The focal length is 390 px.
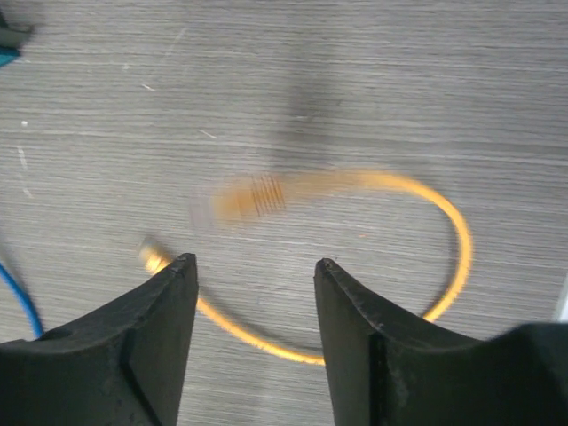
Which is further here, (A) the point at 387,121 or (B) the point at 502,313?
(B) the point at 502,313

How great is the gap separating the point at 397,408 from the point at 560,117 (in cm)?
23.4

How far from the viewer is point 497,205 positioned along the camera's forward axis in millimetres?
247

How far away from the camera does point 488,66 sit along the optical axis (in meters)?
0.223

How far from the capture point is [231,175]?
0.254 m

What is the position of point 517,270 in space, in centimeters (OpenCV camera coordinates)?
(15.4, 3.8, 26.0)

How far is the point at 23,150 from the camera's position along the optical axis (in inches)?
10.24

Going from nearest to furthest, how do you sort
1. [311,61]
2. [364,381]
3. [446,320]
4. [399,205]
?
1. [364,381]
2. [311,61]
3. [399,205]
4. [446,320]

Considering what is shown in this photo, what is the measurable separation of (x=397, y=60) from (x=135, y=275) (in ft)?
0.759

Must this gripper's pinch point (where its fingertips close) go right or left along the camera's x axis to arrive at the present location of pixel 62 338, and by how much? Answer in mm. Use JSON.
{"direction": "left", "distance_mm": 29}

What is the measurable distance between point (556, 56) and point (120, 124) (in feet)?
0.858

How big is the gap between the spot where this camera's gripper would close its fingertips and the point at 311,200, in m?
0.114

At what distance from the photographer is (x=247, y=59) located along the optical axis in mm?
231

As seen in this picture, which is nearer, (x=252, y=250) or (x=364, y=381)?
(x=364, y=381)

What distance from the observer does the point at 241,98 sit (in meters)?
0.238

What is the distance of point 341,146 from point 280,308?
4.92 inches

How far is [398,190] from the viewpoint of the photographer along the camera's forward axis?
24.9 cm

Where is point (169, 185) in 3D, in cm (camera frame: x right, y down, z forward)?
(-7.8, -1.9, 26.0)

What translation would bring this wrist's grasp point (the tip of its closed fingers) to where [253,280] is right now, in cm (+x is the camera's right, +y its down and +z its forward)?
(-1.1, 2.9, 12.9)

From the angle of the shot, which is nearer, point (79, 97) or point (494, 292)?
point (79, 97)

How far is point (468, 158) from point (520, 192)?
0.040 metres

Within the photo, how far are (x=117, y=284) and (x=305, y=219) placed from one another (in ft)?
0.507

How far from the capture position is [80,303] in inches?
11.72

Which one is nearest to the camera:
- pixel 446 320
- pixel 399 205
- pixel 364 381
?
pixel 364 381

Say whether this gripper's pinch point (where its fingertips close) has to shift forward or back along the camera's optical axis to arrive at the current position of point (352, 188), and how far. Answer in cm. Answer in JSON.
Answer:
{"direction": "forward", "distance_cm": 10.2}

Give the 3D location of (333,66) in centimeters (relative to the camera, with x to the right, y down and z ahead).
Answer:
(2.9, -8.7, 22.9)

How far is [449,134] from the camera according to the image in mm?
236
